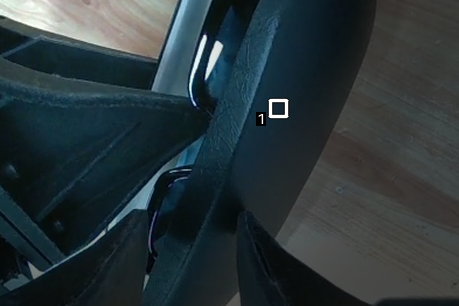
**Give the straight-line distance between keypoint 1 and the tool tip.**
Roughly 0.047 m

